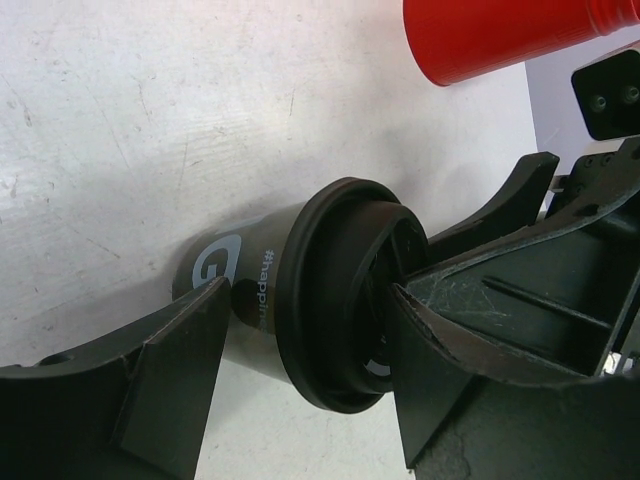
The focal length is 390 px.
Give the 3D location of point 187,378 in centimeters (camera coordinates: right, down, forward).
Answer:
(-3.4, 3.5, 10.3)

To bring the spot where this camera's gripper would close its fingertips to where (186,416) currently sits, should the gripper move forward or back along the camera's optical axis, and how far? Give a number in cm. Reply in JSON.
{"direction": "back", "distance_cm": 4.6}

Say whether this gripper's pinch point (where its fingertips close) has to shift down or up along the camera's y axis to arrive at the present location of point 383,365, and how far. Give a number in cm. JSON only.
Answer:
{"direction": "down", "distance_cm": 2.8}

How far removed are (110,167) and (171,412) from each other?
13.1 centimetres

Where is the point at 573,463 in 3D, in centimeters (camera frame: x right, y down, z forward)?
(2.8, 2.4, 4.2)

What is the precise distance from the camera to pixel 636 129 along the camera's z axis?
192 millimetres

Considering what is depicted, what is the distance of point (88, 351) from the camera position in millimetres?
80

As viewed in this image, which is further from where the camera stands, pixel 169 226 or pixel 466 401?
pixel 169 226

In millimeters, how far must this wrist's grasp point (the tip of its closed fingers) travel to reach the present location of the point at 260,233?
28

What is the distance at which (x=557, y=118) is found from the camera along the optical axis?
1.923ft

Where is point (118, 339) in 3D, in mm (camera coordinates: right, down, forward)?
(-44, 21, 87)

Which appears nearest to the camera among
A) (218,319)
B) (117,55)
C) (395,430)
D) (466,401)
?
(466,401)

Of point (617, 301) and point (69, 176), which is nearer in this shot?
point (617, 301)

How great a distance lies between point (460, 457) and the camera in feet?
0.227

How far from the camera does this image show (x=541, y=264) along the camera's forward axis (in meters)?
0.156

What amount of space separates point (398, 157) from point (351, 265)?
227 millimetres

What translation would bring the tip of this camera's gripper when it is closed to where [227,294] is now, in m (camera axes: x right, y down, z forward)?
(-0.028, 0.001, -0.004)

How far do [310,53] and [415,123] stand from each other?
12.5 cm

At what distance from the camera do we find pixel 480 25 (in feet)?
1.003

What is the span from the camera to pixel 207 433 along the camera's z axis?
212 mm

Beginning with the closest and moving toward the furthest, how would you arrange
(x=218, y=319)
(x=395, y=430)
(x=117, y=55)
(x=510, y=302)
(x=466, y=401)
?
(x=466, y=401)
(x=218, y=319)
(x=510, y=302)
(x=117, y=55)
(x=395, y=430)

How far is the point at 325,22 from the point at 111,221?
0.200 m

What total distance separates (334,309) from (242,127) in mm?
146

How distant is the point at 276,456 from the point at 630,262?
0.214 metres

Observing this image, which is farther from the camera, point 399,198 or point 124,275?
point 399,198

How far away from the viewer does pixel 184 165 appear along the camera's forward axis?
0.205 metres

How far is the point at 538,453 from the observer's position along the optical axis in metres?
0.048
